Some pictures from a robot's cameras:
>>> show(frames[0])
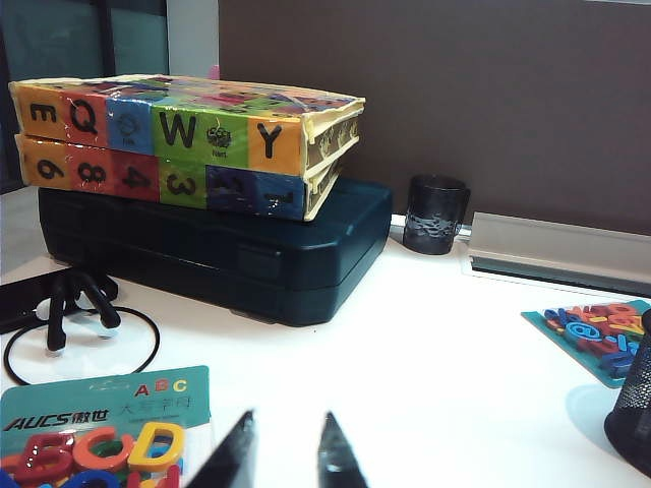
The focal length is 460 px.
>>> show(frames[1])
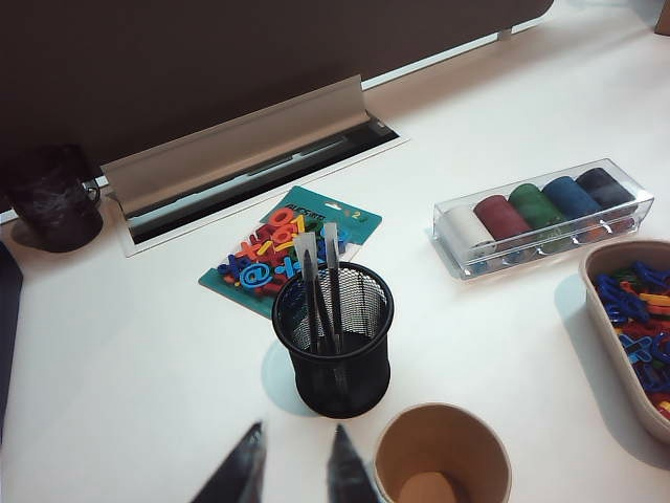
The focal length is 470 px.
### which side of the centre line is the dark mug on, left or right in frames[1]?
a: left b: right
a: left

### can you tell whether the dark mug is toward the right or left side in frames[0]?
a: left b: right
b: right

